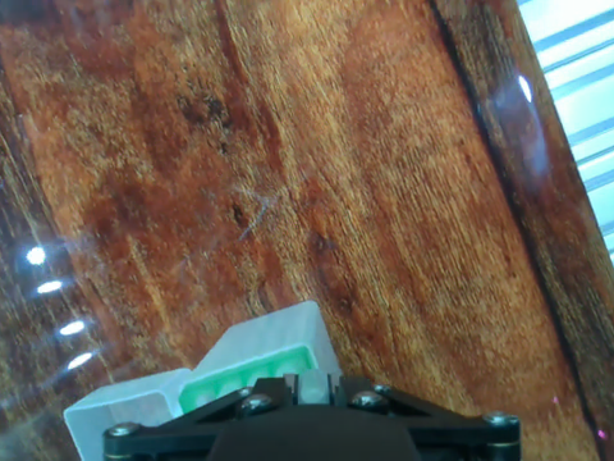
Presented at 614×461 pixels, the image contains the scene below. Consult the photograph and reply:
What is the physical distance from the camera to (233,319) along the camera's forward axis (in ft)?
1.60

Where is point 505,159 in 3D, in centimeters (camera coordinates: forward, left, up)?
(46.9, -16.3, 5.8)

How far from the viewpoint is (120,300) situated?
0.49m

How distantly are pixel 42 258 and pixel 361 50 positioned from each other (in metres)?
0.31

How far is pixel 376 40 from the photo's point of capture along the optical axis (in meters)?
0.46

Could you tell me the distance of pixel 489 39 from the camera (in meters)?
0.46

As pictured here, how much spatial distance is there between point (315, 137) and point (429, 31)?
12.3 cm

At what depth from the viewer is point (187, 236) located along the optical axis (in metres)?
0.48

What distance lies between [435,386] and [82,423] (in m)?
0.28

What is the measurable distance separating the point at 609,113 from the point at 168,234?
37.4 cm

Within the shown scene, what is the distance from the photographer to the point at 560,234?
0.47 meters

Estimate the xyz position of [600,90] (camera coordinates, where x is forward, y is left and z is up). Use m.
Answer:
(0.462, -0.237, 0.113)

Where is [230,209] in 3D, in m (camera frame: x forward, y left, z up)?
(0.477, 0.063, 0.017)

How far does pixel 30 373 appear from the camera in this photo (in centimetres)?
49.5

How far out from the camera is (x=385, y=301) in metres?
0.48

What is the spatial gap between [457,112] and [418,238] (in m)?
0.11

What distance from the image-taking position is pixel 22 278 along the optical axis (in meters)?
0.49

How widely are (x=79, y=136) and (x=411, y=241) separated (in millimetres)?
283
